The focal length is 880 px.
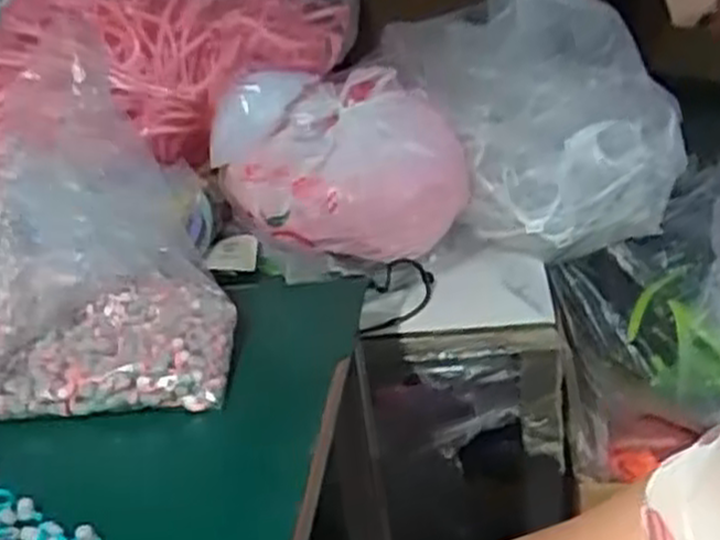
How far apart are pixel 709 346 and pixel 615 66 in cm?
36.9

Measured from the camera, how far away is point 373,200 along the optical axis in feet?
2.940

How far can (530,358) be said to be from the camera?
2.859ft

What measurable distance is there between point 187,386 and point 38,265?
0.542ft

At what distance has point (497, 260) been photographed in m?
0.998

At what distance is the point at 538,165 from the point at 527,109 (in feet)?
0.329

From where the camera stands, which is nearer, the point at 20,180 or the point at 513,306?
the point at 20,180

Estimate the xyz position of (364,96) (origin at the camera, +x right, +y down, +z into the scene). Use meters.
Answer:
(0.005, -0.189, 0.957)

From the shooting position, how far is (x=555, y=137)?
104.6 centimetres

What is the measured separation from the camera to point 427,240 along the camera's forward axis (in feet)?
3.109

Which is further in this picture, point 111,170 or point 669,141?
point 669,141

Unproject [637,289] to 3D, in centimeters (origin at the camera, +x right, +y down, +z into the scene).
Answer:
(30.0, 2.1, 93.5)

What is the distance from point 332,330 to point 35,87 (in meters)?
0.352

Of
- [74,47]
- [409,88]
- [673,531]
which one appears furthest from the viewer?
[409,88]

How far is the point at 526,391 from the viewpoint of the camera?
2.905 feet

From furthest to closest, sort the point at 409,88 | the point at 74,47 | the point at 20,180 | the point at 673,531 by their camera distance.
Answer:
the point at 409,88 → the point at 74,47 → the point at 20,180 → the point at 673,531

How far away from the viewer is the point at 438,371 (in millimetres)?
895

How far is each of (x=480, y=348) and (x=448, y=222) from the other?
0.157 meters

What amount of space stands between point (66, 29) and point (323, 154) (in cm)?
27.8

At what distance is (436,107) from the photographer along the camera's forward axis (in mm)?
986

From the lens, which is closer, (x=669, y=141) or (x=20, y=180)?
(x=20, y=180)

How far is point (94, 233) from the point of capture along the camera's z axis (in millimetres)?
723

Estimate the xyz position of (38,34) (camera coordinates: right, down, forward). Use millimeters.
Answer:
(-323, -237, 896)
